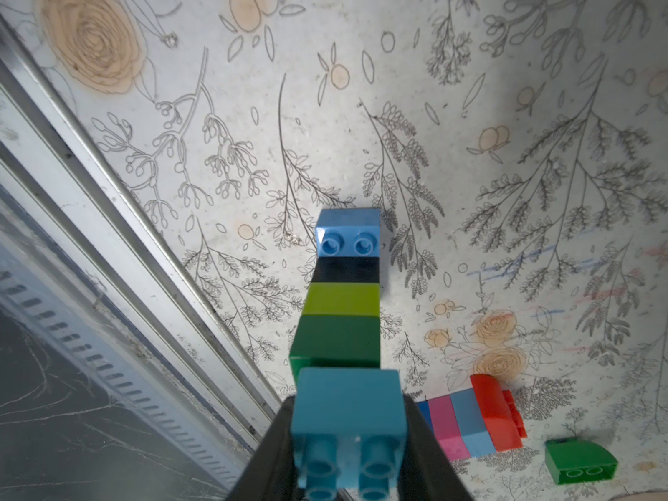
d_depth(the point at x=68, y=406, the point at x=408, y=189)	11.8 centimeters
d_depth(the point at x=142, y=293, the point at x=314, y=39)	7.7 centimeters
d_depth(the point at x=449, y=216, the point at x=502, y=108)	2.8 centimeters
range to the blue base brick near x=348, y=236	13.3 centimeters
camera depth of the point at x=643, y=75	11.1 centimeters
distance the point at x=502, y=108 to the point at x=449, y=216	5.2 centimeters
